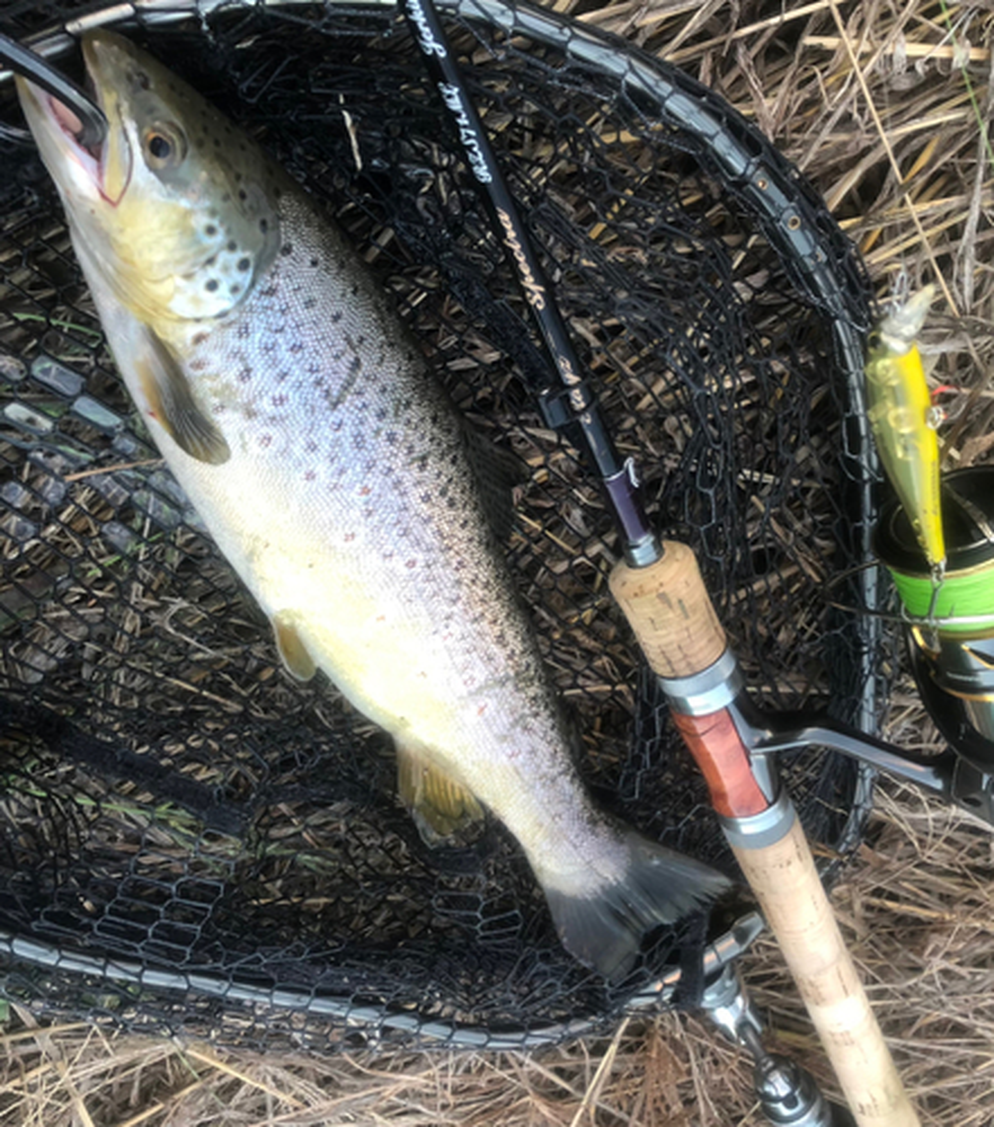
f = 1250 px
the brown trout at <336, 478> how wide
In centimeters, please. around 9.3 centimeters
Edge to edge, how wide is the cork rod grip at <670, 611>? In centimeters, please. around 2.8 centimeters
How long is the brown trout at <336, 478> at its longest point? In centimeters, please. around 37.2 centimeters
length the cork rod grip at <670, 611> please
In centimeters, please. around 4.0 centimeters
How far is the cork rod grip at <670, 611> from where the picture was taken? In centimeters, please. around 42.2 centimeters
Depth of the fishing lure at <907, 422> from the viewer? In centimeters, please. around 40.3 centimeters
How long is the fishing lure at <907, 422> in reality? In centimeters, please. around 8.6 centimeters
